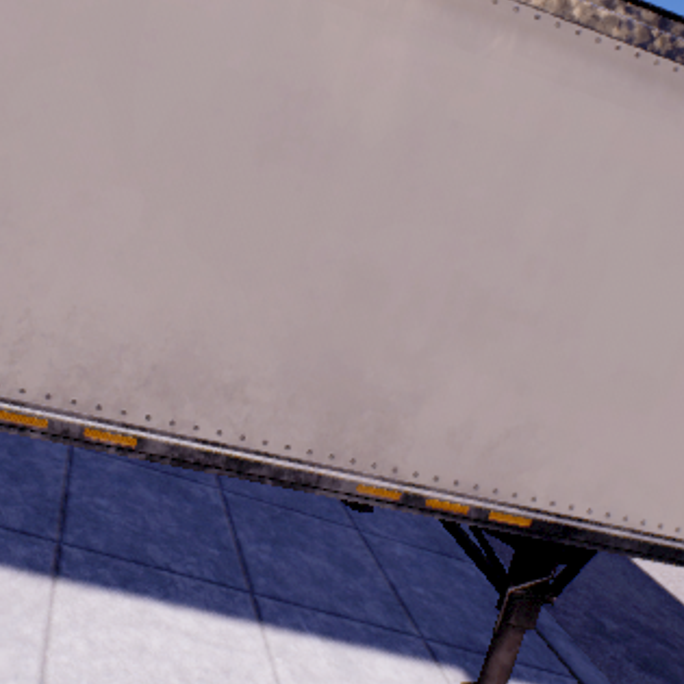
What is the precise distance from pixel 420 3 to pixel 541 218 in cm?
127

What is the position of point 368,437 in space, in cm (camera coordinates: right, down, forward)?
(11, 45, 378)

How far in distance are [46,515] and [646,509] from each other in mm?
3513

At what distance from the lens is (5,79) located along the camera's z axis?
268cm

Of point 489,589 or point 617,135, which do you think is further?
point 489,589

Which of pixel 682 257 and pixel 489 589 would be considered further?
pixel 489 589

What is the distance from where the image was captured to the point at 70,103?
2794mm

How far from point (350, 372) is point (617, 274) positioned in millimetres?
1544

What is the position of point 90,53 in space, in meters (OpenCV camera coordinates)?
(-1.10, -1.26, 2.75)

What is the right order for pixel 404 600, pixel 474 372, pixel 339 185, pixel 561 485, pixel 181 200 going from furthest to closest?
pixel 404 600, pixel 561 485, pixel 474 372, pixel 339 185, pixel 181 200

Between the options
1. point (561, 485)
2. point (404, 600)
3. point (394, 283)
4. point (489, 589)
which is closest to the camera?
point (394, 283)

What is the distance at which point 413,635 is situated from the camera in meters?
5.21

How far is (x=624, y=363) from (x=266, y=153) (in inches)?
90.9

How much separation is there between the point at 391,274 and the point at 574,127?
121cm

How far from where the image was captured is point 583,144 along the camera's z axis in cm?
366

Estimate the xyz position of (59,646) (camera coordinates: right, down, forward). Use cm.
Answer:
(-137, 142, 350)

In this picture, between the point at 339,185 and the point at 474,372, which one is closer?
the point at 339,185

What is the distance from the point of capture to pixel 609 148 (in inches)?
146

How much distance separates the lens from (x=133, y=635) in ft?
12.6

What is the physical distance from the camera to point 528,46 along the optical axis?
341 centimetres

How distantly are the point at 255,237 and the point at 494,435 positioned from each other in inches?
67.0

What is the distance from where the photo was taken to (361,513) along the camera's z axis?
6.71m

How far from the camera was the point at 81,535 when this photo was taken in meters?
4.37
